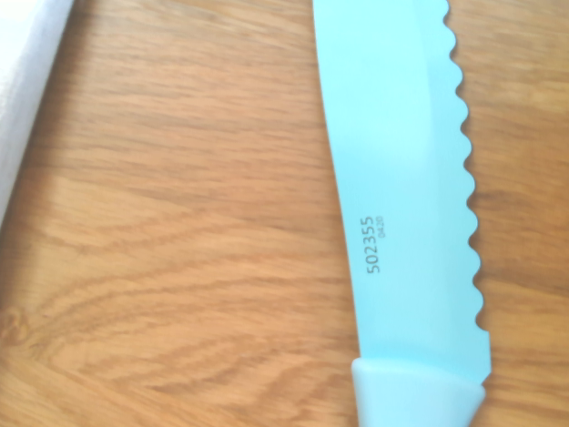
> distance from the serrated blade @ x=401, y=179 to the point at x=259, y=255?
1) 6.6cm
2) 4.2cm
2) 4.2cm
> Please report the distance between the lens and the point at x=96, y=349.
1) 64.7cm
2) 6.9cm
3) 30.7cm
4) 14.6cm
4) 14.6cm
> How far away does the point at x=134, y=259 sit from the point where this was shot?
1) 26.2cm
2) 82.4cm
3) 46.4cm
4) 14.7cm
4) 14.7cm
> Using depth, how far is the point at x=302, y=279 from the point at x=96, y=349?
1) 5.7cm
2) 3.4cm
3) 2.0cm
4) 9.5cm
1) 5.7cm
> How far from the point at x=371, y=299 is the point at x=456, y=264?
1) 2.3cm
2) 0.5cm
3) 1.1cm
1) 2.3cm
> Tell me the distance from the camera to the serrated blade @ x=401, y=179.
1) 13.9cm
2) 7.5cm
1) 13.9cm
> From the camera, how far is the point at x=177, y=98?
1) 6.0cm
2) 15.0cm
3) 9.5cm
4) 23.6cm
2) 15.0cm
